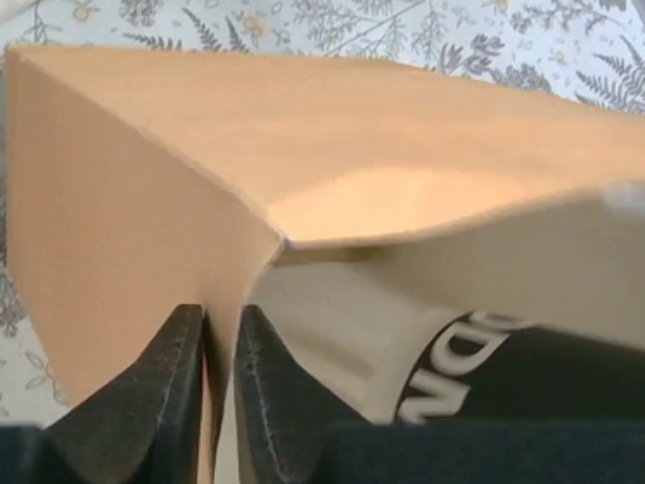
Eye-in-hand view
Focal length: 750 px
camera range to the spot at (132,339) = 20.0 cm
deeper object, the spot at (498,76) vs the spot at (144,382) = The spot at (498,76)
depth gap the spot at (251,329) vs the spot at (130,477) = 5.6 cm
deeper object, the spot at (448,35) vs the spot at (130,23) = The spot at (448,35)
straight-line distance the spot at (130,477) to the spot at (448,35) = 52.1 cm
